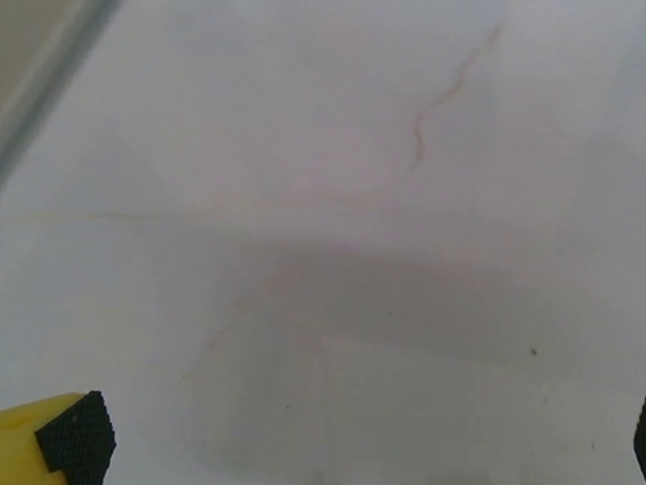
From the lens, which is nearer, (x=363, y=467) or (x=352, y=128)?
(x=363, y=467)

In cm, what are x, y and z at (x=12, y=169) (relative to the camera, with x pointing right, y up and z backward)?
(-14.3, 3.4, -25.5)

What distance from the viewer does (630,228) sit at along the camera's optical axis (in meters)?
0.18

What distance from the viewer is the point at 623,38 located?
0.22m

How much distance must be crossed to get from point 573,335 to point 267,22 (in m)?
0.20

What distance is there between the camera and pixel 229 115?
0.795 feet

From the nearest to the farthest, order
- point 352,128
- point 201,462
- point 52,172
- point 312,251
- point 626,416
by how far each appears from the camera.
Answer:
point 626,416 < point 201,462 < point 312,251 < point 352,128 < point 52,172

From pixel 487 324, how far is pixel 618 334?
4.1 centimetres

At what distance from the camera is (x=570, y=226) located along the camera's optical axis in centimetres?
18.6

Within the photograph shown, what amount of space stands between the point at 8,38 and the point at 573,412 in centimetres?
35.4

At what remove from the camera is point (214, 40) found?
0.27 m

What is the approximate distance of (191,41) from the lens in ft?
0.89

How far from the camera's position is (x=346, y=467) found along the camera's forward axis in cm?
16.8

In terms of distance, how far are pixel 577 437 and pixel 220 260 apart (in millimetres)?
137

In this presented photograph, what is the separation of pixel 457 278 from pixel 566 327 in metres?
0.04

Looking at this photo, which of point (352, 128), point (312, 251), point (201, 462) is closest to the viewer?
point (201, 462)

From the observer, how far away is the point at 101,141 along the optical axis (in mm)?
251

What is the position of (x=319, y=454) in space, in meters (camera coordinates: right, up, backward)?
(-0.001, -0.067, -0.171)

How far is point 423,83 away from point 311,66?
54 mm

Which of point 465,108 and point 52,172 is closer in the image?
point 465,108

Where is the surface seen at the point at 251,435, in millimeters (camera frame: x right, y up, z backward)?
(-23, -62, -178)

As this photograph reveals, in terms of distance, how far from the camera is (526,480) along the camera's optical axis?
0.15 m

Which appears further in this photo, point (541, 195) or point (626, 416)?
point (541, 195)
